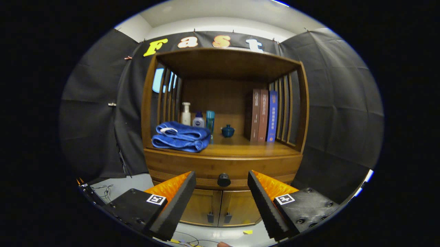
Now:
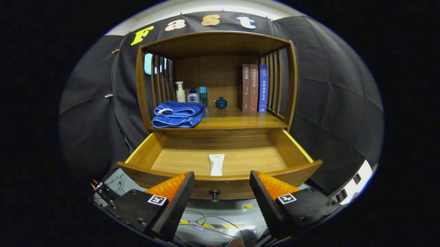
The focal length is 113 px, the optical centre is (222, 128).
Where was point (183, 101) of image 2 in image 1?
[188, 124]
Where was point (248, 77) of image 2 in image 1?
[258, 103]
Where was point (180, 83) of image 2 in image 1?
[187, 104]
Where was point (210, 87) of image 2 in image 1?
[217, 113]
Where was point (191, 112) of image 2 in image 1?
[197, 136]
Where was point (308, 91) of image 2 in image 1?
[313, 118]
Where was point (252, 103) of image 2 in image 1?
[261, 131]
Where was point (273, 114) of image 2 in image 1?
[282, 143]
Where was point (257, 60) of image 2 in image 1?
[265, 87]
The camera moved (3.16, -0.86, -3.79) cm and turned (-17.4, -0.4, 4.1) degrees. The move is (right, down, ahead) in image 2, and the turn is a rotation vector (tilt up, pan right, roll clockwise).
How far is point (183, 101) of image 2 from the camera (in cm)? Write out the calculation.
Same point in image 1: (188, 124)
Lens distortion: too large to triangulate
Depth ≈ 54.1 cm
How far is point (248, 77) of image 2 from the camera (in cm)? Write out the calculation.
Same point in image 1: (258, 103)
Lens distortion: too large to triangulate
Depth ≈ 45.3 cm
